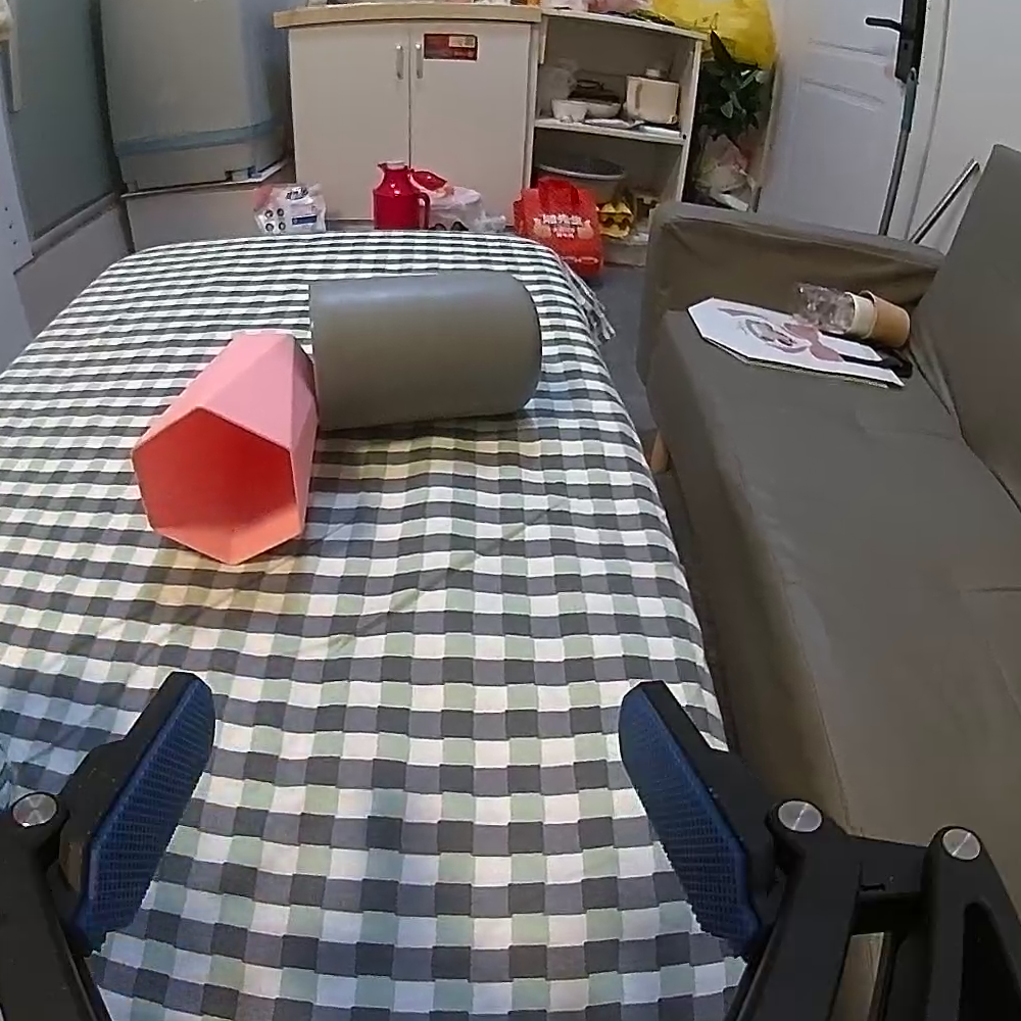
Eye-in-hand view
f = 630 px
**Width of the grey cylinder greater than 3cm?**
Yes.

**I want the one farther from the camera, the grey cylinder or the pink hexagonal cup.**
grey cylinder

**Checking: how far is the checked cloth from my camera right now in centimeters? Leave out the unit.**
14.5

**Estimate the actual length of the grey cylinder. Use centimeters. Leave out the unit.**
10.1

